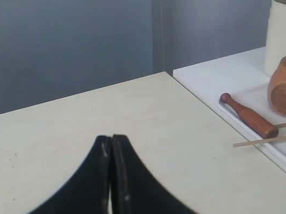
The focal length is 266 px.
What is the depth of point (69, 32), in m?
0.93
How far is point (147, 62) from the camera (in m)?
1.10
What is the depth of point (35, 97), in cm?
98.5
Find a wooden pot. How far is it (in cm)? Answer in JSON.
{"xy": [280, 88], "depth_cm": 53.6}
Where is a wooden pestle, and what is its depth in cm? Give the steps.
Location: (248, 114)
Edge pixels: (221, 96), (274, 136)
Span in pixels = sqrt((274 - 221)^2 + (136 - 96)^2) = 66 px
Real span ≈ 14.2 cm
Distance from the camera = focal length * real span / span in pixels = 266 * 14.2 / 66 = 57.2 cm
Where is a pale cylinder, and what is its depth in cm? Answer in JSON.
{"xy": [277, 32], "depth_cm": 63.1}
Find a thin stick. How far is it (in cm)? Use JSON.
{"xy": [262, 140], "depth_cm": 48.8}
